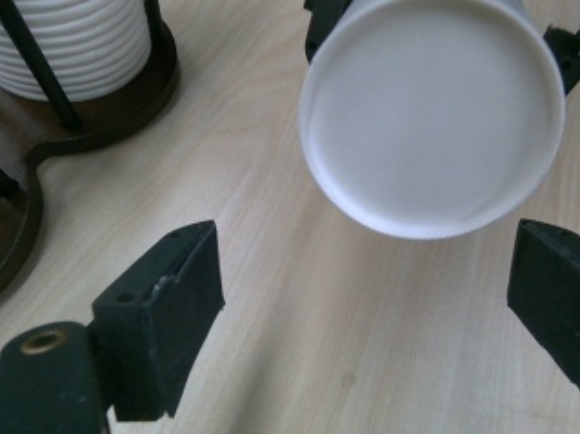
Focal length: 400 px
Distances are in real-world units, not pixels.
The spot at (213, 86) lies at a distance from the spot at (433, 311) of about 6.4 inches.
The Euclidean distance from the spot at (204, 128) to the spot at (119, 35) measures 2.1 inches.
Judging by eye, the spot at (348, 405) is 6.0 inches from the camera.
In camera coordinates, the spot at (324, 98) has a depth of 3.5 inches.
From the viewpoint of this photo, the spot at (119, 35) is 7.0 inches away.
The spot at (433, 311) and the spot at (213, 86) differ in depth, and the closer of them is the spot at (433, 311).
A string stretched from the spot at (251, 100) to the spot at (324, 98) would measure 5.4 inches.
